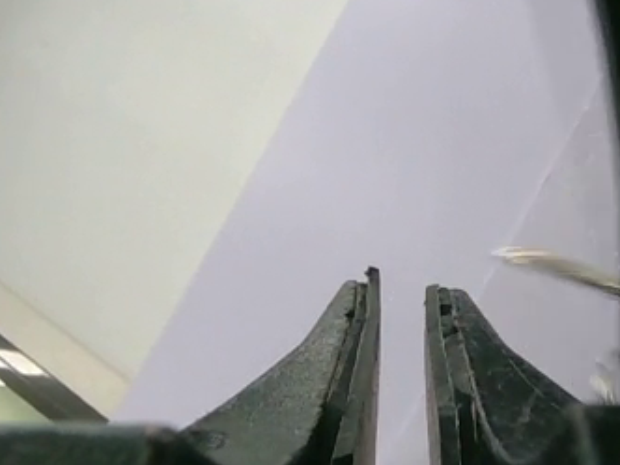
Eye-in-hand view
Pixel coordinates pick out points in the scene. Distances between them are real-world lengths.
### What is the Euclidean distance between the spot at (230, 305) and the spot at (221, 137)?
about 11.3 in

### In terms of distance to the camera, which is greater: the spot at (230, 305) or the spot at (131, 112)?
the spot at (131, 112)

### Where along the depth axis is the spot at (154, 241), counting from the camera?
about 44.3 in

